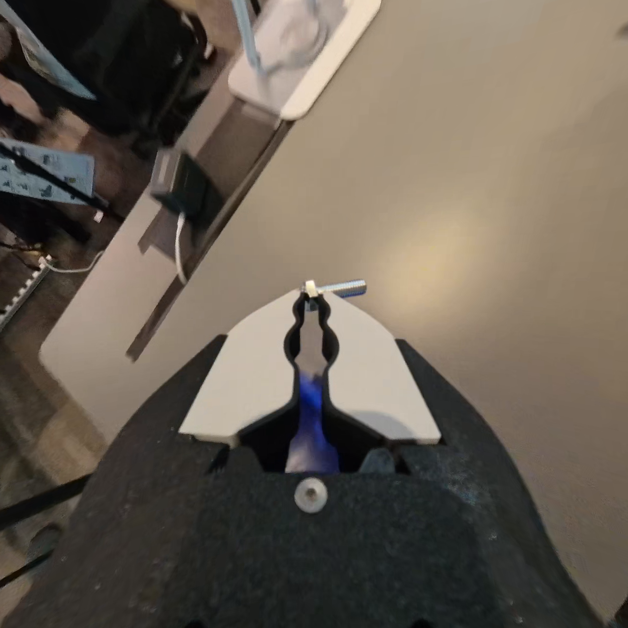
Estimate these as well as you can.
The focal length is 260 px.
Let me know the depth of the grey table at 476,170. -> 12.7 in
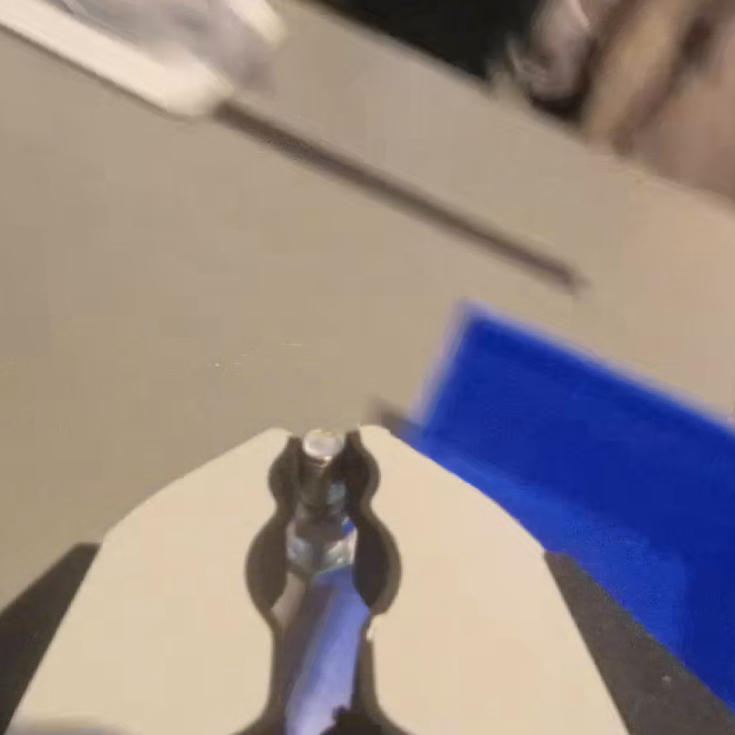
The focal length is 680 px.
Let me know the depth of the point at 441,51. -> 55.0 in
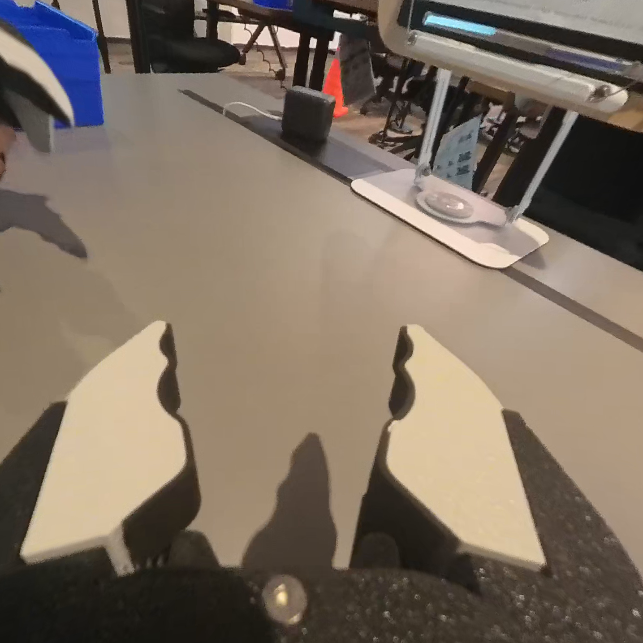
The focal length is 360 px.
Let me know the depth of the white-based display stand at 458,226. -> 18.6 in
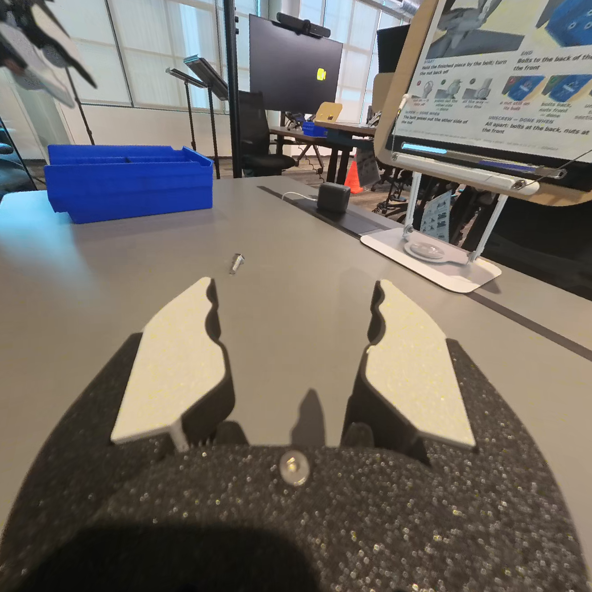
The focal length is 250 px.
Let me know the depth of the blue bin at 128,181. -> 18.4 in
